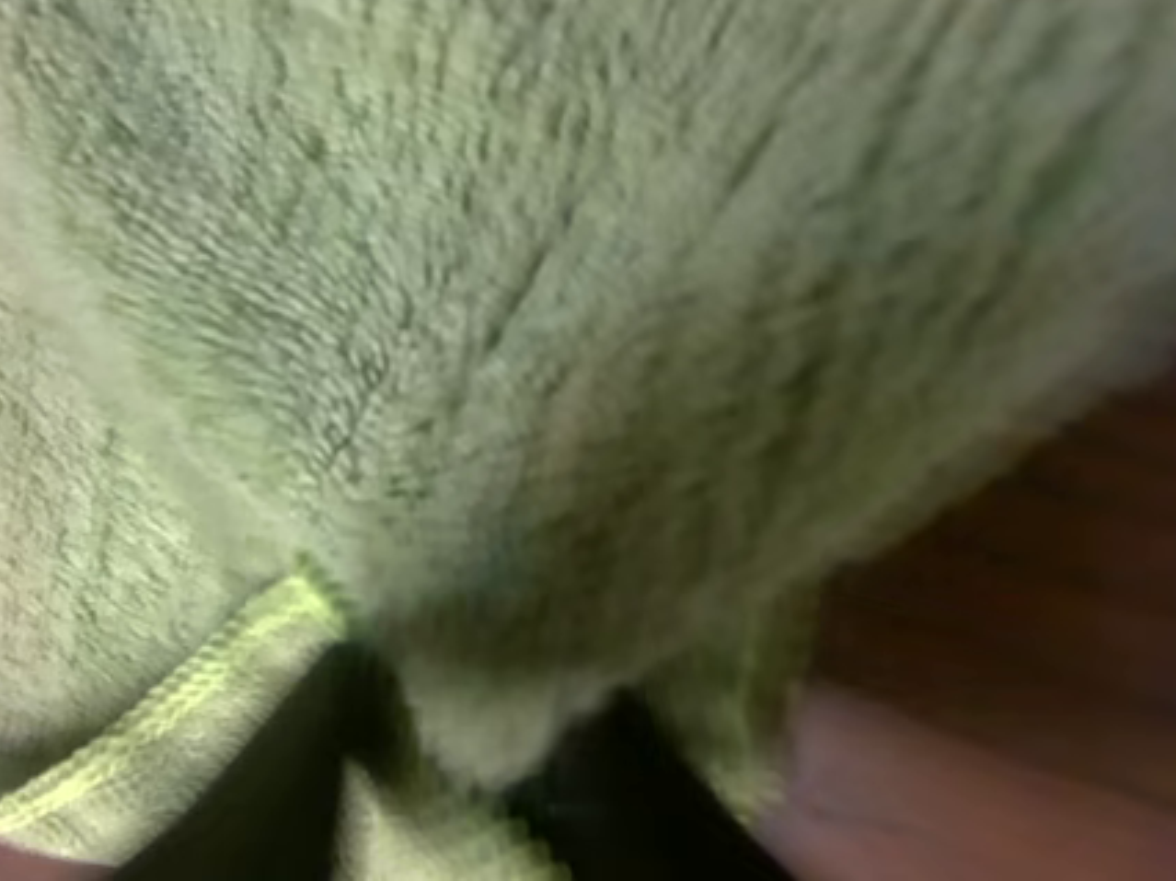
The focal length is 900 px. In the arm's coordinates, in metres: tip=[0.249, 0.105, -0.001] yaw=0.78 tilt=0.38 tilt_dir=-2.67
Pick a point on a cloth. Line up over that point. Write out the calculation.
Cloth: pixel (266, 272)
Where the gripper would land: (474, 678)
Error right in the image ≈ -0.026 m
Error up in the image ≈ 0.043 m
Image right, in the arm's axes = (cos(yaw), sin(yaw)) = (cos(0.78), sin(0.78)) = (0.711, 0.703)
Image up, in the arm's axes = (-sin(yaw), cos(yaw)) = (-0.703, 0.711)
Move = error right · image right + error up · image up = -0.026 · (0.711, 0.703) + 0.043 · (-0.703, 0.711) = (-0.049, 0.012) m
Target = tip + move = (0.249, 0.105) + (-0.049, 0.012) = (0.200, 0.117) m
Length of the move = √((-0.049)² + 0.012²) = 0.050 m
Lined up already (within 0.02 m)? 0.050 ≥ 0.02, so no
